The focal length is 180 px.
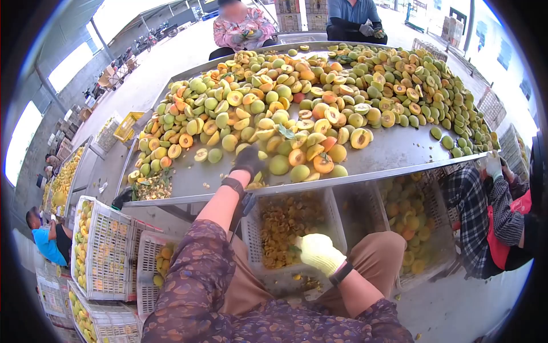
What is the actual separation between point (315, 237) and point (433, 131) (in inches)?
29.66

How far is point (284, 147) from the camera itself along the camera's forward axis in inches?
21.51

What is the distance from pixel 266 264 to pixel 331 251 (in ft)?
1.367

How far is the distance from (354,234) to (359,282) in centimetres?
51.4

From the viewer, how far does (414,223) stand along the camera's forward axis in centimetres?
55.4

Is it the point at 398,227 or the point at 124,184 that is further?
the point at 124,184

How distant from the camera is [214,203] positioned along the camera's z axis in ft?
1.245

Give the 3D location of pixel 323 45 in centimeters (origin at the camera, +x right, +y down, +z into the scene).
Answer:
(36.1, -98.2, 102.0)

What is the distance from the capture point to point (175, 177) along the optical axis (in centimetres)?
64.4

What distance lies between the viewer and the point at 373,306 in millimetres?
269

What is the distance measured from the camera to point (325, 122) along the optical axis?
1.817 ft

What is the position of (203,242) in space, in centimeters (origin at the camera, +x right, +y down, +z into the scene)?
(-13.6, 12.4, 29.5)

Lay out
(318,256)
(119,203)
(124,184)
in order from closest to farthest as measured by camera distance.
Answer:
(318,256)
(119,203)
(124,184)

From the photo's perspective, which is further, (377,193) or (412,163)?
(377,193)

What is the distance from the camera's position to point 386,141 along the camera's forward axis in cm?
57.8

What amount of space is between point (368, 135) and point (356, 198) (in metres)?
0.439

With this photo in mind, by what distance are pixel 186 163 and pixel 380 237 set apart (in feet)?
2.434

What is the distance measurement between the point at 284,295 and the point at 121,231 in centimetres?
92.7

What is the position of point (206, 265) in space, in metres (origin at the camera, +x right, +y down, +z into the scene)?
(-0.119, 0.152, 0.258)

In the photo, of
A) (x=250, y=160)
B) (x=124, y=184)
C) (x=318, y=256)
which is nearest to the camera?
(x=318, y=256)

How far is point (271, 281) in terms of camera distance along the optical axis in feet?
2.507

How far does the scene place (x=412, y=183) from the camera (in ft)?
2.432

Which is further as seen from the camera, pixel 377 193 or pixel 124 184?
pixel 124 184
